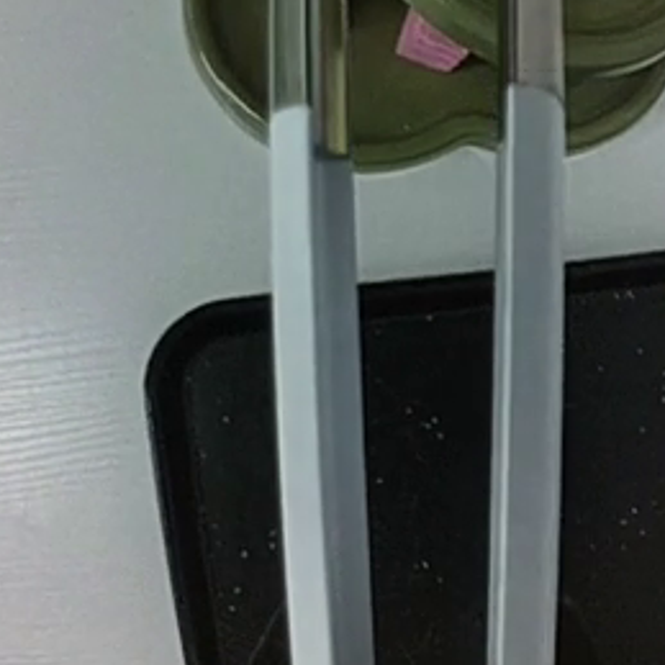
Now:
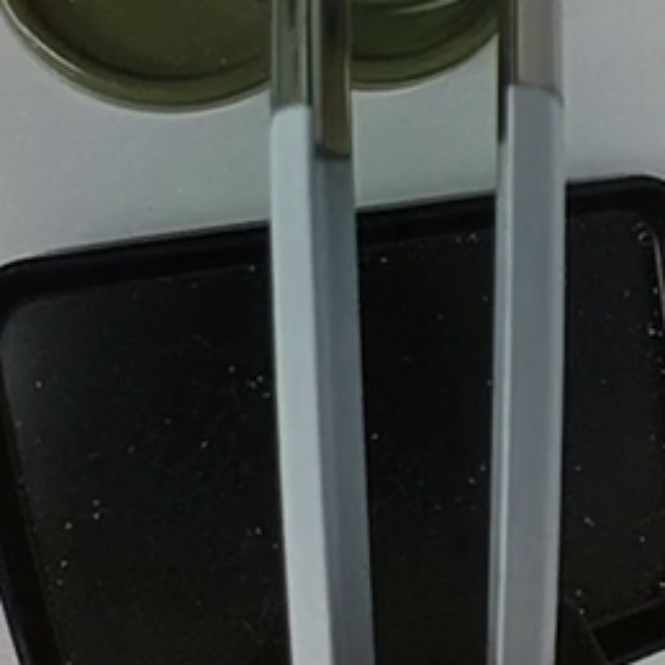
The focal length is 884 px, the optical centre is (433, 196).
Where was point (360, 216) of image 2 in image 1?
hidden
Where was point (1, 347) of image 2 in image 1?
[192, 383]
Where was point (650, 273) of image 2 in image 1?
out of view
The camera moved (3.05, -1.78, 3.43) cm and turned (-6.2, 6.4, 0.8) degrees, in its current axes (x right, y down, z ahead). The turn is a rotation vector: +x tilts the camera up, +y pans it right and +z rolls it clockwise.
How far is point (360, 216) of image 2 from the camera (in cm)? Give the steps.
Same point in image 1: hidden, so can't triangulate
Depth by eye ≈ 36.8 cm
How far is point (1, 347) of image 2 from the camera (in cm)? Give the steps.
Same point in image 1: (192, 383)
Lens distortion: too large to triangulate
Depth by eye ≈ 32.7 cm
